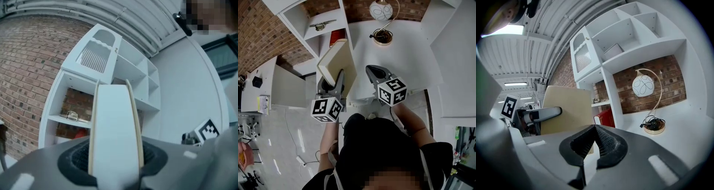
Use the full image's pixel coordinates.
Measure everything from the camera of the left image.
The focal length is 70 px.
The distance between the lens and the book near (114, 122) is 8 cm.
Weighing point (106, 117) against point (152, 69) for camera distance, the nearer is point (106, 117).
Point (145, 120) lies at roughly 88 cm from the camera.
